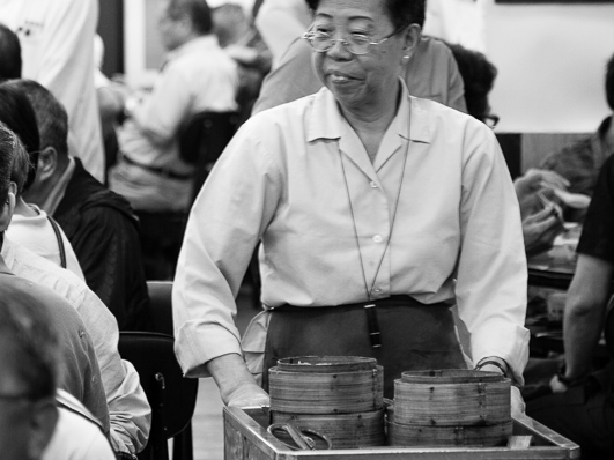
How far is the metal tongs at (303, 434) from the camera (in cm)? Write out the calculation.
Opposite edges: (268, 427), (331, 447)
Actual span ~ 10.7 cm
Span in the image = sqrt((331 - 268)**2 + (447 - 427)**2) = 66 px
Focal length ~ 2710 px
Depth = focal length * actual span / span in the image = 2710 * 10.7 / 66 = 439.3 cm
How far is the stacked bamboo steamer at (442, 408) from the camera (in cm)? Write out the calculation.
Opposite edges: (388, 411), (511, 411)
Actual span ~ 19.7 cm
Span in the image = 511 - 388 = 123 px
Depth = focal length * actual span / span in the image = 2710 * 19.7 / 123 = 434.0 cm
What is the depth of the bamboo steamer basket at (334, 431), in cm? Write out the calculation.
Opposite edges: (270, 430), (384, 429)
Actual span ~ 18.8 cm
Span in the image = sqrt((384 - 270)**2 + (430 - 429)**2) = 114 px
Depth = focal length * actual span / span in the image = 2710 * 18.8 / 114 = 446.9 cm
